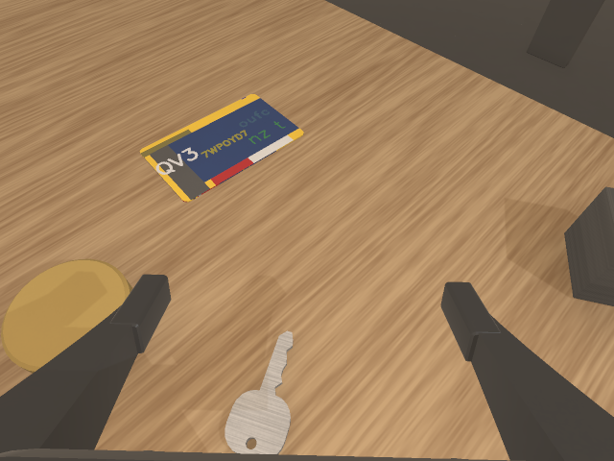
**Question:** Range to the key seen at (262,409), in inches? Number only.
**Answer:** 6.1

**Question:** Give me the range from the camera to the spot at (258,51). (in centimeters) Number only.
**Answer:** 30.7

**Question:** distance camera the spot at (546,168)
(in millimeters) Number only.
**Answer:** 235

